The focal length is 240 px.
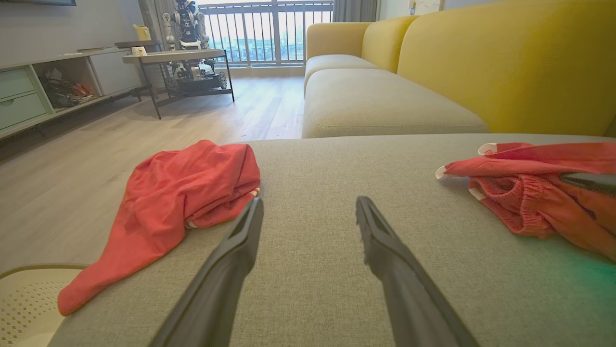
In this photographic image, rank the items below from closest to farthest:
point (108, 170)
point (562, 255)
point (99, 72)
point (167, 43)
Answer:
point (562, 255) < point (108, 170) < point (99, 72) < point (167, 43)

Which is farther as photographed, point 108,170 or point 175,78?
point 175,78

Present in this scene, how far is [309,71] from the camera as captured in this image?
5.548 ft

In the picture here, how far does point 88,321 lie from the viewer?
0.200 metres

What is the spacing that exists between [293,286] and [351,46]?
2.507m

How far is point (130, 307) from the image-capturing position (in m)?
0.205

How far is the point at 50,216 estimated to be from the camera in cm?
87.1

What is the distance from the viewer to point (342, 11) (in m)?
2.835

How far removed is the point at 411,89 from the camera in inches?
38.08

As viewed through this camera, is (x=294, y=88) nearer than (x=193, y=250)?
No

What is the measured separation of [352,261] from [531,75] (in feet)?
2.360

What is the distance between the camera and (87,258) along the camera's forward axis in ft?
2.343

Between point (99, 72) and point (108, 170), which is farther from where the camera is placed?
point (99, 72)

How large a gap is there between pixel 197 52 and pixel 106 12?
126.5cm

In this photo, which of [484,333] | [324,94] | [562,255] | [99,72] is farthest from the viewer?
[99,72]

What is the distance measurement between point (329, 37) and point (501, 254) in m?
2.505

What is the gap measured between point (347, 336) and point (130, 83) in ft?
8.675

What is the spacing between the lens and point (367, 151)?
1.416 ft

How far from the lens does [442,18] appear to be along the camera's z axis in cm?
101.0

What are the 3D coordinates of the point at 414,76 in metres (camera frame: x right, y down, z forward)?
(0.555, -0.460, 1.208)

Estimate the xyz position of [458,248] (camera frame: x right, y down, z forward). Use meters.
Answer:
(0.156, 0.085, 0.238)

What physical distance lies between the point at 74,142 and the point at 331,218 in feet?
6.390

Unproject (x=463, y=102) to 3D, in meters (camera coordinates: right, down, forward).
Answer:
(0.556, -0.224, 0.822)
